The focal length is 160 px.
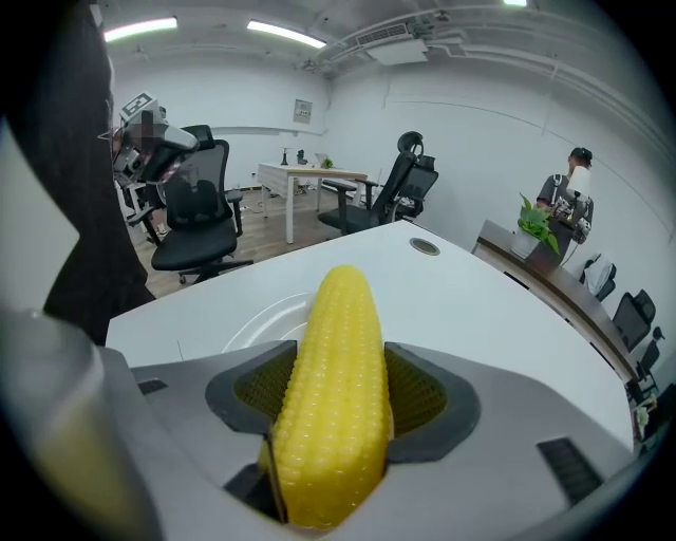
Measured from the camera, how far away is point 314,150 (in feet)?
12.80

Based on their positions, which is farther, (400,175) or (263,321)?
(400,175)

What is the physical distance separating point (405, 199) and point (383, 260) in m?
2.33

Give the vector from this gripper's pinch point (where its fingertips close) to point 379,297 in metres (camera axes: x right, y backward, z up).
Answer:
(0.055, -0.078, 0.014)

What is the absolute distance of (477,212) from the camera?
5.893 feet

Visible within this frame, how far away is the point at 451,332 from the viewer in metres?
0.15

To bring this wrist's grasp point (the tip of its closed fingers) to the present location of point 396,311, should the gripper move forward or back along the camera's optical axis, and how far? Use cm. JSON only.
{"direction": "forward", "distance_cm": 6.4}

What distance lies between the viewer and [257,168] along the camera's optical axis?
3.31 meters

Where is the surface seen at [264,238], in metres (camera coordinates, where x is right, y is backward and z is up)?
(-0.873, -1.755, 0.307)

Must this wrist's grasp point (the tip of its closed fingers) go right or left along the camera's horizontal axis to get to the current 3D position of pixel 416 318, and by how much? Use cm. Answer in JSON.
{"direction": "right", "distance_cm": 9.4}

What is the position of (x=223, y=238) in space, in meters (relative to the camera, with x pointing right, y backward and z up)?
(-0.681, -0.814, 0.154)

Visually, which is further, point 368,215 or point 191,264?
point 368,215

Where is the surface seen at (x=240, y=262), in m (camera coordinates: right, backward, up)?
(-0.824, -1.207, 0.016)

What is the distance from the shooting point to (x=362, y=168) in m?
3.13

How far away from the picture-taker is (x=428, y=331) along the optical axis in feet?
0.50

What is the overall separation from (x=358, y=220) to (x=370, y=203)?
435 millimetres

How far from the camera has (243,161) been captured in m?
3.03

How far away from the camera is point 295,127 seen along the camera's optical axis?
323.7cm

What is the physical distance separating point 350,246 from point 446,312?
0.575 ft

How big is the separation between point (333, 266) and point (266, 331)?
120 millimetres

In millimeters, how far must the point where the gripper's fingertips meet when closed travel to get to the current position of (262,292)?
100

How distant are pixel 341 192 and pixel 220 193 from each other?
0.87m

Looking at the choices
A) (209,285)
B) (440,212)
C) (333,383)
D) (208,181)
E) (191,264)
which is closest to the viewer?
(333,383)

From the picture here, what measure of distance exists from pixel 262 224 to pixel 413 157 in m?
1.93

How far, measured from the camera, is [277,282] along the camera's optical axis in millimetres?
180

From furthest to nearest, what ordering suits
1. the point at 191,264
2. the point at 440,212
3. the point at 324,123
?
1. the point at 324,123
2. the point at 440,212
3. the point at 191,264

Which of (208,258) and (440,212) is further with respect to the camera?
(440,212)
